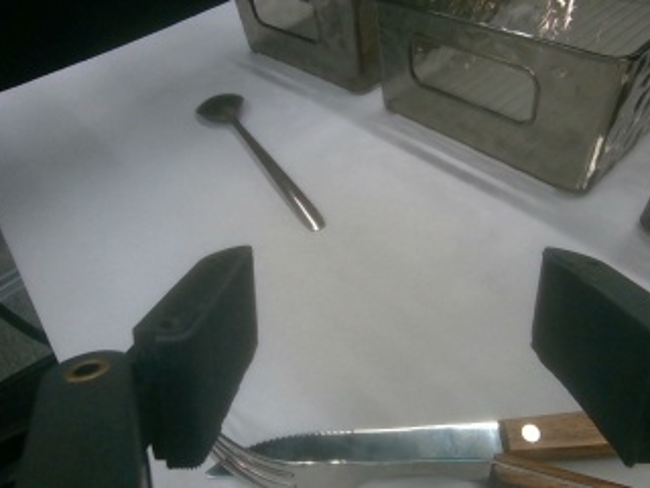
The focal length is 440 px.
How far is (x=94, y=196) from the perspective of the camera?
29.9 cm

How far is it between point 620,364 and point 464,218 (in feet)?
0.546

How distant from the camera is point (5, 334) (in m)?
1.133

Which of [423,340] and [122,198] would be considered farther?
[122,198]

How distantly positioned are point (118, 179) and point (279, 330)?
17.7 centimetres

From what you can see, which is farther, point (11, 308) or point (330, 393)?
point (11, 308)

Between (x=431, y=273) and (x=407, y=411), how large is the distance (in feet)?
0.223

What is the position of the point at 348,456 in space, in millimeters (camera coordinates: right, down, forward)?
(9, 77, 160)

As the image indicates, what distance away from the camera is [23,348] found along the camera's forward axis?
3.594 ft

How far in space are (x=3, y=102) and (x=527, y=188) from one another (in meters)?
0.450

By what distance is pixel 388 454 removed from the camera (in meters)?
0.157

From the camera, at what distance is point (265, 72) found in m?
0.380

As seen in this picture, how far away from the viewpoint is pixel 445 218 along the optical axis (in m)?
0.232

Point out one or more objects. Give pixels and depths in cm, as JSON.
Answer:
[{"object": "knife", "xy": [403, 444], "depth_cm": 15.9}, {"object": "fork", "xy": [244, 460], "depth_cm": 16.2}]

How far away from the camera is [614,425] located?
7.1cm

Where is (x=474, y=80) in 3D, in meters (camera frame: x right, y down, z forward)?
(0.080, -0.087, 0.231)

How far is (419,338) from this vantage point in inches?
7.40

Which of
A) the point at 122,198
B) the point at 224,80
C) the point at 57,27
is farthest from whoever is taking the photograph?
the point at 57,27
